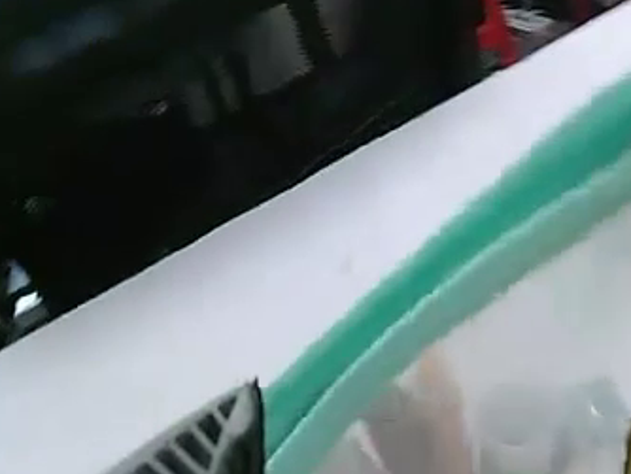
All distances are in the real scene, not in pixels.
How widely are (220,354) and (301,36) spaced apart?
12.56 inches

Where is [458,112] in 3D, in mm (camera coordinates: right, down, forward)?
(94, -82, 562)

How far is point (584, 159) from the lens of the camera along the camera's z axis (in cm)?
14.1

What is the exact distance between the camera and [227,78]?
686 mm

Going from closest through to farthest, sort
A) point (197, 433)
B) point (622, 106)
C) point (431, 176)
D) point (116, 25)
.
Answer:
point (197, 433), point (622, 106), point (431, 176), point (116, 25)

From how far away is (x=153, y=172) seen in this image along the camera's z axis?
2.387ft

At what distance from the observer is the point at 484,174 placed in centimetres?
49.5

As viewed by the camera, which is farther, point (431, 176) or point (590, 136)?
point (431, 176)

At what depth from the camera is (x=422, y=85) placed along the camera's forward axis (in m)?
0.765

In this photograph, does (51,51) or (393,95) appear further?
(393,95)

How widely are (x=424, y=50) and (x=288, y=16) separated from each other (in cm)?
14.1

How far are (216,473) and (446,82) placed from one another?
70.1cm

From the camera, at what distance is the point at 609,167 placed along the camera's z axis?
13.9 centimetres

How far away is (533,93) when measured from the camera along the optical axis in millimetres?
547

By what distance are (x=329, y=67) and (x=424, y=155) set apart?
202 mm

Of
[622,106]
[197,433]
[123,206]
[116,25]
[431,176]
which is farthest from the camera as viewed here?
[123,206]

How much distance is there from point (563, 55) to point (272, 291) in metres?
0.259

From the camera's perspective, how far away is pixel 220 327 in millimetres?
477

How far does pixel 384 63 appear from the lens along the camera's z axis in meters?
0.733

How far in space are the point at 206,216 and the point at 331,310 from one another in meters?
0.340

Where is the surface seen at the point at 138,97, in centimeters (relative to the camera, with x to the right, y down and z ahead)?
(-14.0, -11.1, 67.6)

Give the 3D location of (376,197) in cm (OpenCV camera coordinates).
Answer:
(3.7, -2.4, 51.8)
